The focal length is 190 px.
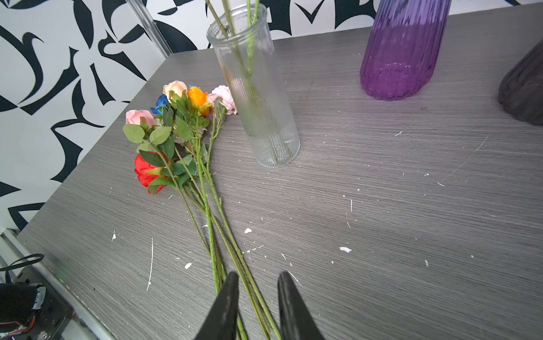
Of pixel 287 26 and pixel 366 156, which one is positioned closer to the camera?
pixel 366 156

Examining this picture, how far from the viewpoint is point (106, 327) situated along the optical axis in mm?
288

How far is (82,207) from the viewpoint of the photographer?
17.81 inches

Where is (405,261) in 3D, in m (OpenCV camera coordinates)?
(0.166, 0.096, 0.217)

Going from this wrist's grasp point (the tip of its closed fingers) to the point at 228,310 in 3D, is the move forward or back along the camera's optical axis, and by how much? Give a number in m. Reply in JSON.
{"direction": "back", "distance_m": 0.026}

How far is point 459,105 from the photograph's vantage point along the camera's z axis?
11.45 inches

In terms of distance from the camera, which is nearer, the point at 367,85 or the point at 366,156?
the point at 366,156

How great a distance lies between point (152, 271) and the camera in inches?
12.21

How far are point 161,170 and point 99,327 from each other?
24.7 centimetres

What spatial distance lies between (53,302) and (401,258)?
0.541 metres

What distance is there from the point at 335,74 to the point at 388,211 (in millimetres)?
296

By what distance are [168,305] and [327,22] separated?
0.687m

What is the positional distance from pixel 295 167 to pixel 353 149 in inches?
3.77

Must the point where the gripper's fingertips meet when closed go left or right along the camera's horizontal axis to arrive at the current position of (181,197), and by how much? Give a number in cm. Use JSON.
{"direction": "left", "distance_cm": 13.7}

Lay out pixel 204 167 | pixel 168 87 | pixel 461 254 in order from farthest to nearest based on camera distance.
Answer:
pixel 168 87 → pixel 204 167 → pixel 461 254

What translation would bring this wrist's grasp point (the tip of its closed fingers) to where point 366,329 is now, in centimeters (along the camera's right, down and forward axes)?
(11.3, 10.4, 10.5)

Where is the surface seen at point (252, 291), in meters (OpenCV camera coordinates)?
(-0.009, 0.146, 0.248)

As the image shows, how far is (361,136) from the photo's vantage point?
31.5cm

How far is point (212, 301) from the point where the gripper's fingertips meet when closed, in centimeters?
21.0

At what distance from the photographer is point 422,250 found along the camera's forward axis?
21.7cm

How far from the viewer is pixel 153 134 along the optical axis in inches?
15.28

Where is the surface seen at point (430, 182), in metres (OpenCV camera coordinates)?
(0.224, 0.014, 0.250)

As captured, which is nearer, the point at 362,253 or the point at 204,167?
the point at 362,253

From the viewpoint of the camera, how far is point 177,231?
0.335m

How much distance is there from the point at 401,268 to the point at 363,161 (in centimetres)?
14.0

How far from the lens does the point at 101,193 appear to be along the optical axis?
456 mm

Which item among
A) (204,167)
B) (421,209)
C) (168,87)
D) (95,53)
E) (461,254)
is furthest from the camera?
(95,53)
